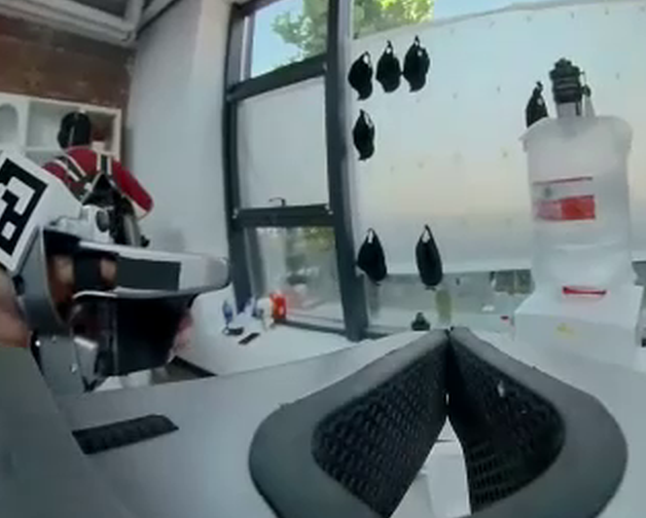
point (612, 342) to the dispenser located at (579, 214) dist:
0.30 meters.
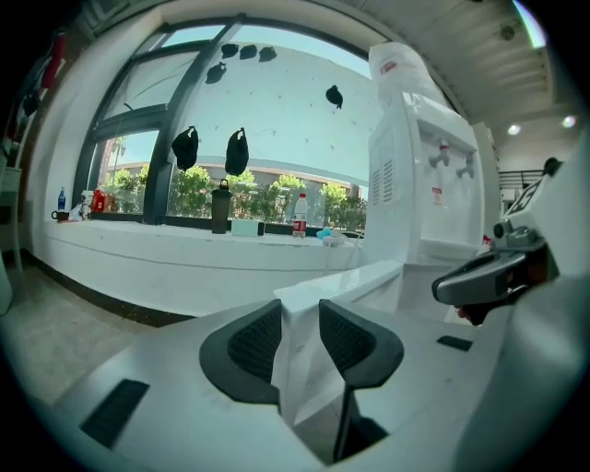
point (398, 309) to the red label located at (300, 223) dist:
0.51 meters.
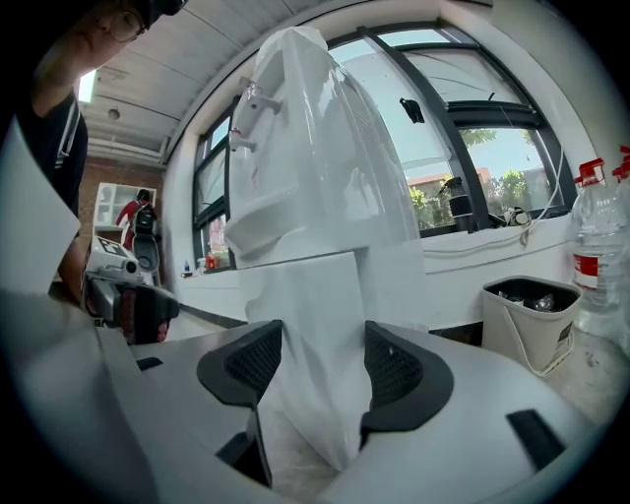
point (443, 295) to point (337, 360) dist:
0.45 meters.
